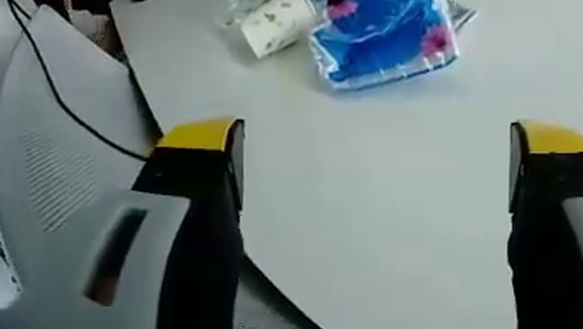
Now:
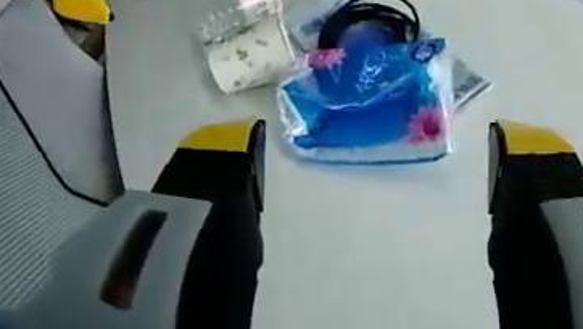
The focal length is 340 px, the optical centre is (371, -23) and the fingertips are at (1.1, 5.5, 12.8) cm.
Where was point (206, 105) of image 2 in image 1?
[238, 72]
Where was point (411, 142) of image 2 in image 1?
[425, 56]
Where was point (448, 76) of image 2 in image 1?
[444, 1]
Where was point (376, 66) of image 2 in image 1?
[387, 3]
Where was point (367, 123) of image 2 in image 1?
[388, 49]
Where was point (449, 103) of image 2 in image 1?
[450, 22]
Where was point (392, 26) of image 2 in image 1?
out of view
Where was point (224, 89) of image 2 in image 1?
[257, 52]
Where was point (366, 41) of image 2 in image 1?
out of view
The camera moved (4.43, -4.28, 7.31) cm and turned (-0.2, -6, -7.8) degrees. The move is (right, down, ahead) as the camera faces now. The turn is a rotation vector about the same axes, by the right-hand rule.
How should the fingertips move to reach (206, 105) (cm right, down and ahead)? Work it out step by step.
Match in image 1: (238, 72)
Lens distortion: too large to triangulate
Depth by eye ~ 30.6 cm
Right of the camera ~ -17.1 cm
Down from the camera ~ 13.3 cm
Offset = (right, down, depth) - fingertips = (-17.1, 13.3, 30.6) - (1.1, 5.5, 12.8) = (-18.2, 7.8, 17.8) cm
Would the fingertips close on that exact spot? no
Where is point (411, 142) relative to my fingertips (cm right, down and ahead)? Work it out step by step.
Match in image 1: (425, 56)
Lens distortion: too large to triangulate
Depth by eye ~ 23.2 cm
Right of the camera ~ 3.0 cm
Down from the camera ~ 12.4 cm
Offset = (right, down, depth) - fingertips = (3.0, 12.4, 23.2) - (1.1, 5.5, 12.8) = (1.9, 6.9, 10.4) cm
Would the fingertips close on that exact spot? no
